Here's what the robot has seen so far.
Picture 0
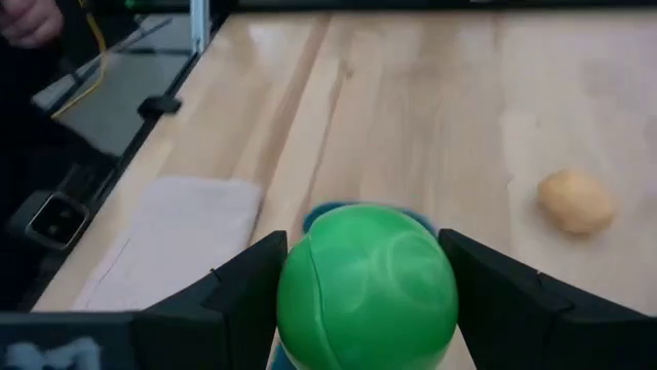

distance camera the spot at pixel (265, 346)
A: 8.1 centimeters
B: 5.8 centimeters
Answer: A
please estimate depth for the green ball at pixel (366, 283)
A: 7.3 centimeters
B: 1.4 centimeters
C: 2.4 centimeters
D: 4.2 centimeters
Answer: A
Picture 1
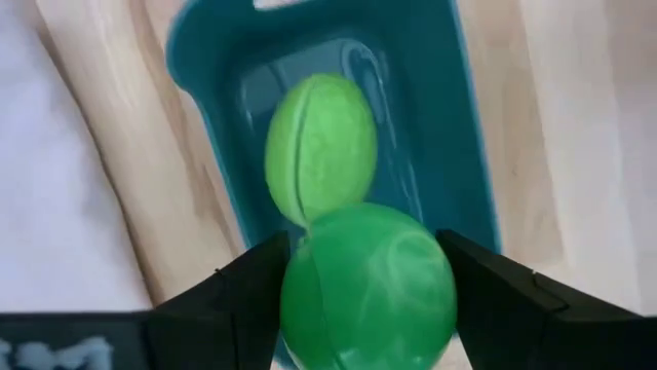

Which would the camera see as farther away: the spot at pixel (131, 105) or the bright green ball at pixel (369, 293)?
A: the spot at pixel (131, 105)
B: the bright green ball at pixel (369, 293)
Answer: A
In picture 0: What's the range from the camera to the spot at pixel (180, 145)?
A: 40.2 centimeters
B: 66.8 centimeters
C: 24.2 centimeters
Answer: A
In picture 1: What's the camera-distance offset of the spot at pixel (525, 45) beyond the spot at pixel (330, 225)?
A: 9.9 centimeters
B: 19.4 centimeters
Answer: A
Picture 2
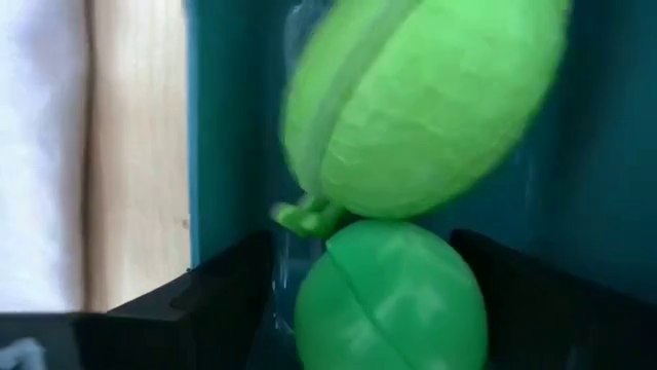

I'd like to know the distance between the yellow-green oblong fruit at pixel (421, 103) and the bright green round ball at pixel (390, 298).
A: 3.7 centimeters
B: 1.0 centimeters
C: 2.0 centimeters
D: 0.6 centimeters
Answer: A
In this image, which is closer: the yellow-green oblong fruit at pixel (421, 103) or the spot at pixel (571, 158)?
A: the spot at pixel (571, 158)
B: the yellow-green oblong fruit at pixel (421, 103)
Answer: B
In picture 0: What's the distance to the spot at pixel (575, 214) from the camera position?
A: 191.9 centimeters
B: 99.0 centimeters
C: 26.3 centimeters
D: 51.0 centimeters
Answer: C
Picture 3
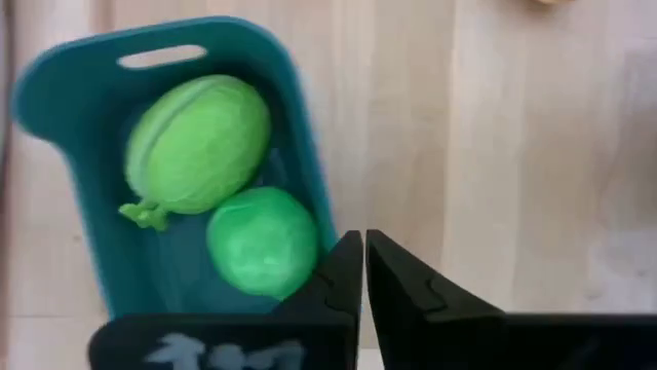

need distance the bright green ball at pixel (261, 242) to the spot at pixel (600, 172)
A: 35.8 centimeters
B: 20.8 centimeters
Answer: B
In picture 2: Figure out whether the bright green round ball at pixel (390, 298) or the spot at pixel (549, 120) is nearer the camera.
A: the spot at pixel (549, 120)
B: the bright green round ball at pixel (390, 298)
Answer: B
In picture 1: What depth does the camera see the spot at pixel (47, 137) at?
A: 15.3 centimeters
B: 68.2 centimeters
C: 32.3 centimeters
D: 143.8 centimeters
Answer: A
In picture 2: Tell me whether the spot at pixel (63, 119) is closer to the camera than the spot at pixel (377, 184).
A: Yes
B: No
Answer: B
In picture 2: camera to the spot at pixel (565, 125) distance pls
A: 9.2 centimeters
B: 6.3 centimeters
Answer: A
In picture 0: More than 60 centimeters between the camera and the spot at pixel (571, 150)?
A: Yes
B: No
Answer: B
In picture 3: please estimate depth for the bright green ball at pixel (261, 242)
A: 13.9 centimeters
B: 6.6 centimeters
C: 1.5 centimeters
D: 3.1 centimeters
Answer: A
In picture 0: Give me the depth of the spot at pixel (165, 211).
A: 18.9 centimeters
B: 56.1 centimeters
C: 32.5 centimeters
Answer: C
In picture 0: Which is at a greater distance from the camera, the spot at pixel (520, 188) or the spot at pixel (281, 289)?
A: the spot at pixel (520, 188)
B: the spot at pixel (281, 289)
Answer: A
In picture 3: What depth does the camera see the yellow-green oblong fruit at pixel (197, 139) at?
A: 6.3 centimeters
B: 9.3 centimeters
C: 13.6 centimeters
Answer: C
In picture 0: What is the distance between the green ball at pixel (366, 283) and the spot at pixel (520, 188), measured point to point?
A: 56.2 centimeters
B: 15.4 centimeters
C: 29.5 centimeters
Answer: C
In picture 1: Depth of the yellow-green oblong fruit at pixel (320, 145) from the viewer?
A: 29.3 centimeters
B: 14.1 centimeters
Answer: B
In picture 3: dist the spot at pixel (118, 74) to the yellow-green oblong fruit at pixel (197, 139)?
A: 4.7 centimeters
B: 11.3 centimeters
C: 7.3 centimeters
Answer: A
